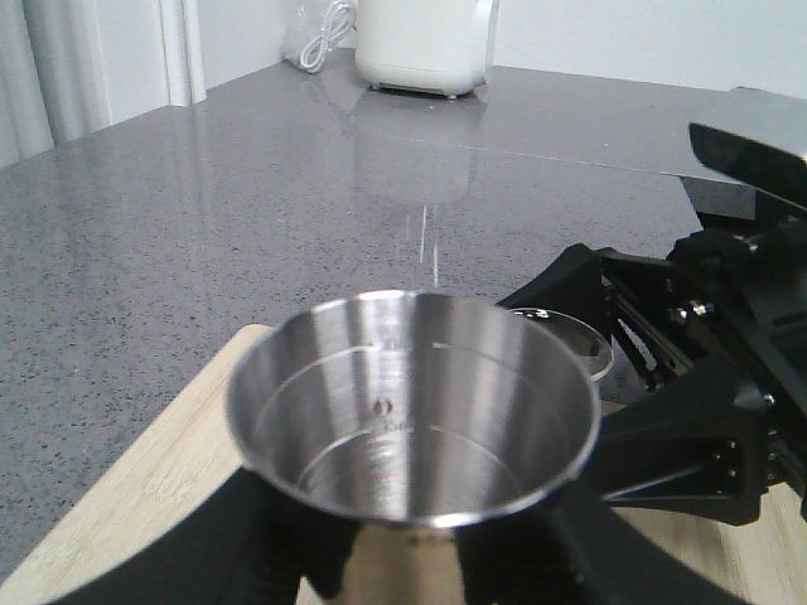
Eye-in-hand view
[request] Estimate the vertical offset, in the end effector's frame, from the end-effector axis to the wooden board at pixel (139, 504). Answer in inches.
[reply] The TCP, moving up or down in the gripper's own frame to center on the wooden board at pixel (139, 504), needs to go 3.5 inches down.
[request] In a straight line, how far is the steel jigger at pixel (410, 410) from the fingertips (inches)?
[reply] Measured at the fingertips, my distance to the steel jigger at pixel (410, 410) is 0.6 inches.
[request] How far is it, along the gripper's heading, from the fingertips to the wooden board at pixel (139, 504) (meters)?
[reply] The wooden board at pixel (139, 504) lies ahead of the gripper tips, along the gripper axis, by 0.093 meters.
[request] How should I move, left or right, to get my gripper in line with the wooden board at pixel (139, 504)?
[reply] For alignment with the wooden board at pixel (139, 504), the direction of travel is left.
